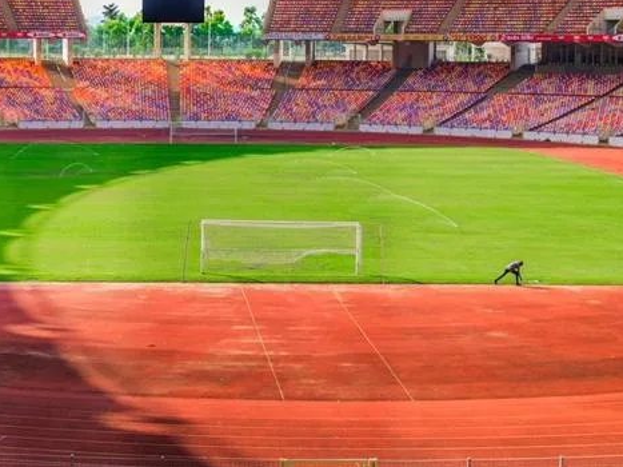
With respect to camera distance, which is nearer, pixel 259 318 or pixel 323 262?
pixel 259 318

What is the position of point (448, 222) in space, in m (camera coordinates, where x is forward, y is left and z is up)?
(44.22, -4.76, 0.41)

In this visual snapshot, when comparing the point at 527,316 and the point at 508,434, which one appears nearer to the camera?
the point at 508,434

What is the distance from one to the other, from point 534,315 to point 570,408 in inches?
294

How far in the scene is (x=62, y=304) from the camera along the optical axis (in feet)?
98.3

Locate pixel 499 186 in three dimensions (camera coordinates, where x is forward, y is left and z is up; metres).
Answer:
(55.22, -8.13, 2.09)

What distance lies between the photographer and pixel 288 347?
26659 millimetres

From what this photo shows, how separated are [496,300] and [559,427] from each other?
9928mm

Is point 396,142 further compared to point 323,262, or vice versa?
point 396,142

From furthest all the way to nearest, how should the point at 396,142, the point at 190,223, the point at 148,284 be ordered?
the point at 396,142, the point at 190,223, the point at 148,284

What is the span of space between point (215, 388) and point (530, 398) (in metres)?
5.79

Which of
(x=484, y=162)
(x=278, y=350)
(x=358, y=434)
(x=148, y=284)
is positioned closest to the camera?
(x=358, y=434)

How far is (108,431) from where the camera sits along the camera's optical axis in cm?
2058

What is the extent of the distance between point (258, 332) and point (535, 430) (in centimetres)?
801

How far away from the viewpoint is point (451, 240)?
40274 mm

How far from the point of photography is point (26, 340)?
26321mm

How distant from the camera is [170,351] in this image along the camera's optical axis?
2599cm

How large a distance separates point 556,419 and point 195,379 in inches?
264

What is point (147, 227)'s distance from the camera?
41.5 metres

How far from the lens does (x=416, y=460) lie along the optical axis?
65.0 feet

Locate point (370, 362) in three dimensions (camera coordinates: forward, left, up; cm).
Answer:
(2575, -117, -263)

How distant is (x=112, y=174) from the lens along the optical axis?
189 feet

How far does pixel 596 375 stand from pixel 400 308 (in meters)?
6.53
